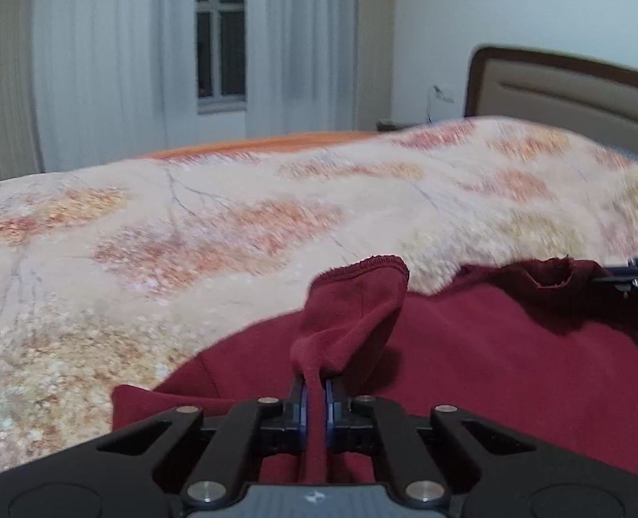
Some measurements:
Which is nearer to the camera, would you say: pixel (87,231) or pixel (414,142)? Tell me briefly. Pixel (87,231) is the nearer one.
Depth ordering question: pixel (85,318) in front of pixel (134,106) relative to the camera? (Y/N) Y
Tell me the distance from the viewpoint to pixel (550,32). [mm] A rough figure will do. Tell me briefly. Around 1484 millimetres.
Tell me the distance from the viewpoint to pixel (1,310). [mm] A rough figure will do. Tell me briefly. Somewhere near 252 millimetres.
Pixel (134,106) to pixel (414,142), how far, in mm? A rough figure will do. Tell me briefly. That's roughly 2101 millimetres.
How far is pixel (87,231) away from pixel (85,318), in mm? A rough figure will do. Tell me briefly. About 176 millimetres, straight-line.
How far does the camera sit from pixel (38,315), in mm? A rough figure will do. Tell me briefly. It's about 255 millimetres away.
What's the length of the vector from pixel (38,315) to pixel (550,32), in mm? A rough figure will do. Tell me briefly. Somewhere around 2384 millimetres.
